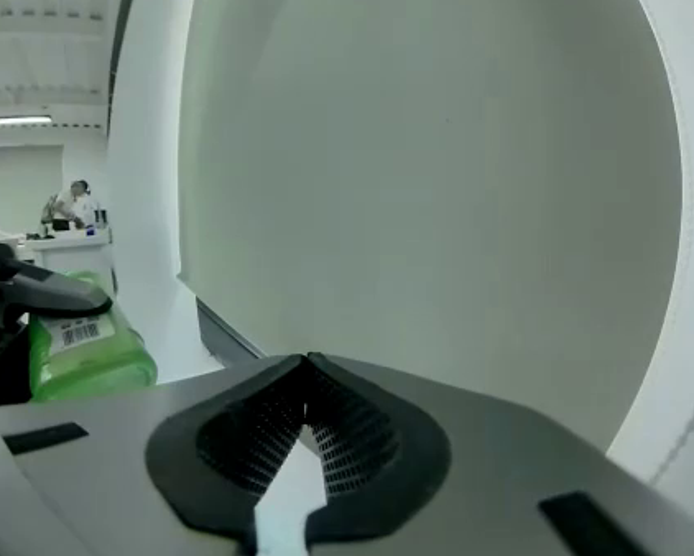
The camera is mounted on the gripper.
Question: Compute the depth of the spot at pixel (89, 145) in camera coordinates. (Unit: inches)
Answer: approx. 91.0 in

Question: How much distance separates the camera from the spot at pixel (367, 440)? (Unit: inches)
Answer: approx. 3.1 in

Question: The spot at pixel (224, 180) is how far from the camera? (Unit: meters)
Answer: approx. 0.358 m

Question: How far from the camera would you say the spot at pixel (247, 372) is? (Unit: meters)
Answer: approx. 0.094 m

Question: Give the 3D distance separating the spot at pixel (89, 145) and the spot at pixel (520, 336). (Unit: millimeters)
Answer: approx. 5156 mm

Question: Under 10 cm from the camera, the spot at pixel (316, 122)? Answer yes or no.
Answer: no

